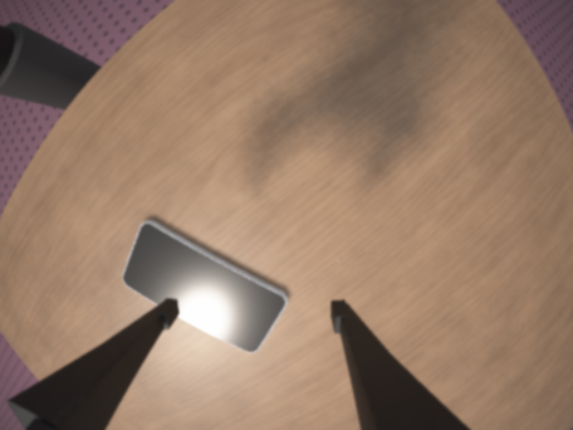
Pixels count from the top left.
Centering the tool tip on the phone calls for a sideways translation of 55 mm to the left.
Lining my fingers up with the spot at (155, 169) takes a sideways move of 95 mm to the left.
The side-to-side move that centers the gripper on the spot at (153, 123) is 97 mm to the left.
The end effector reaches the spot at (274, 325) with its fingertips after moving 5 mm to the right, 66 mm down and 91 mm forward.
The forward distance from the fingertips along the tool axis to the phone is 89 mm.
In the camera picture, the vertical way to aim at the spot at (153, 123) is up.
